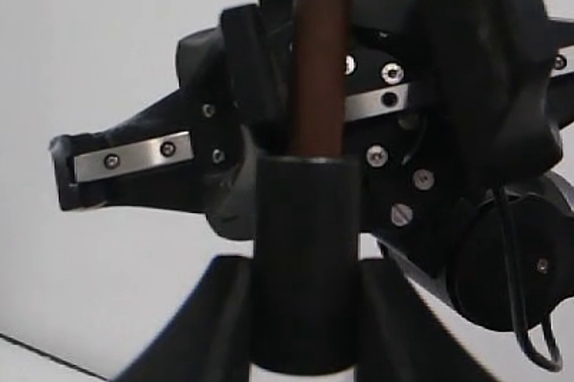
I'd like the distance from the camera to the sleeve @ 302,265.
Maybe 10.6 centimeters.
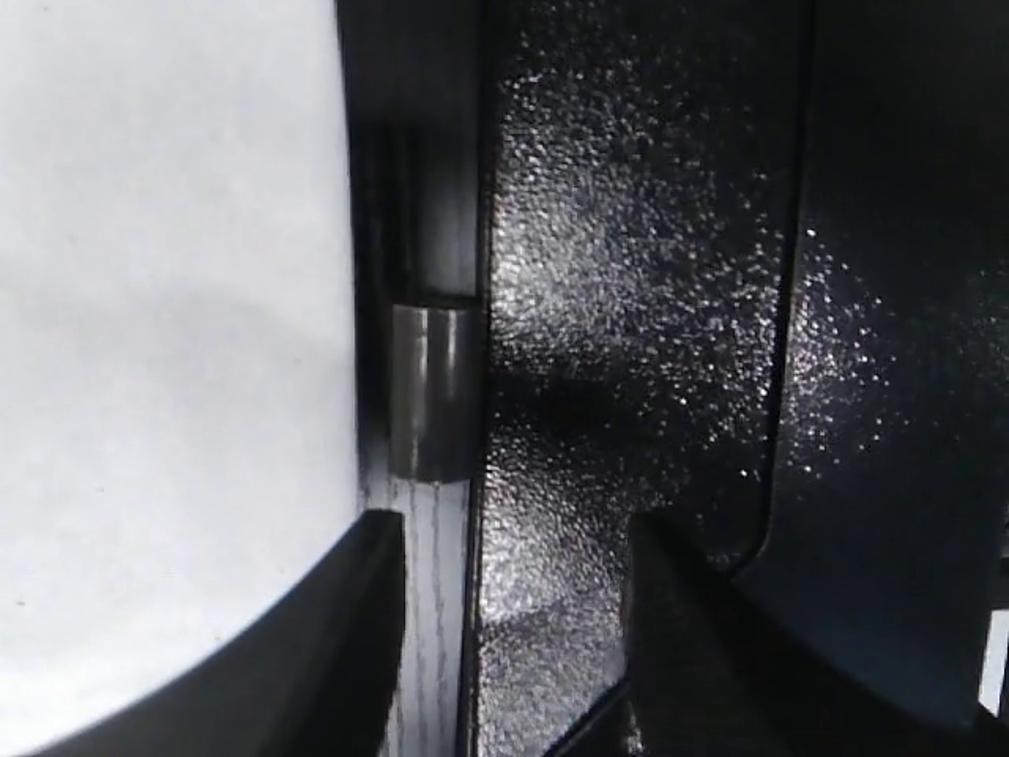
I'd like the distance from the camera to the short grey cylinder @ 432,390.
Maybe 14.7 centimeters.
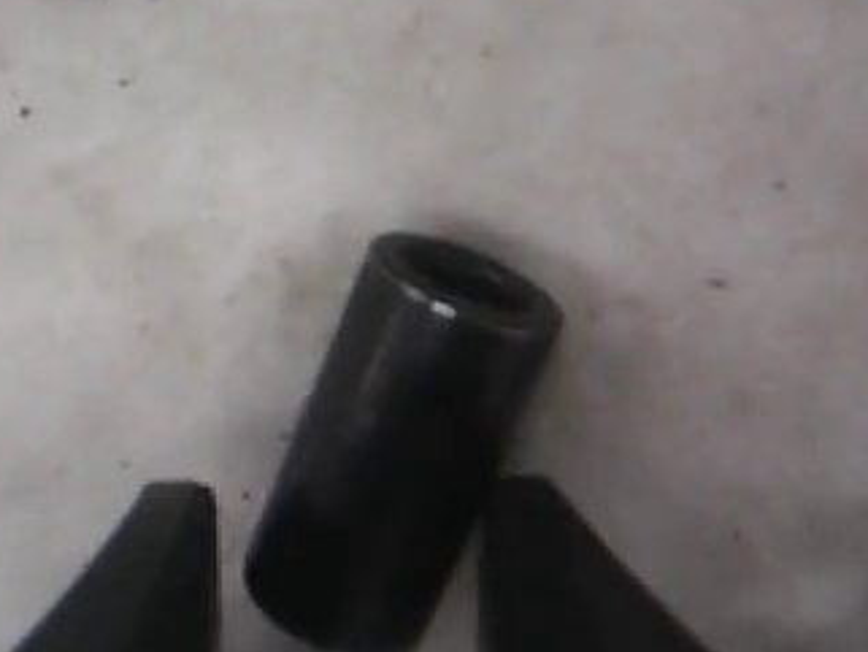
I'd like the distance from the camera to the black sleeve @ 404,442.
Maybe 10.8 centimeters.
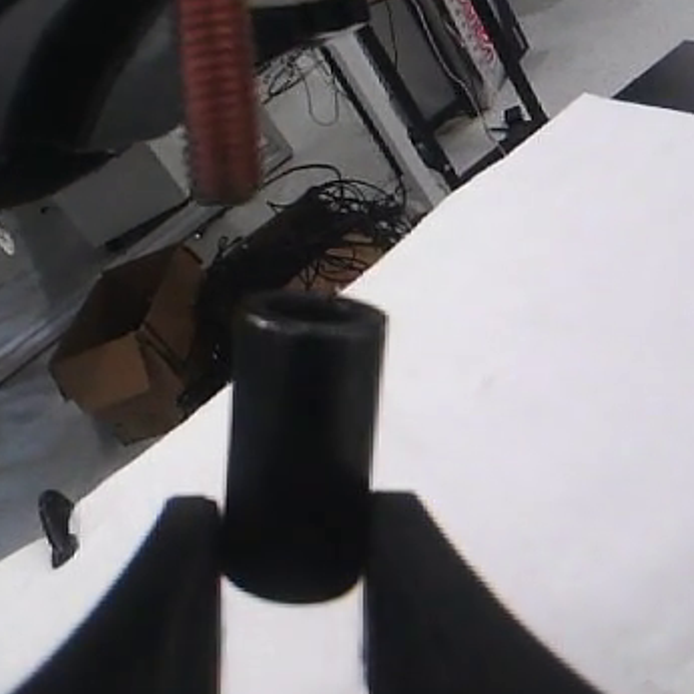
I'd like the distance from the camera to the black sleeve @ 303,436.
Maybe 10.8 centimeters.
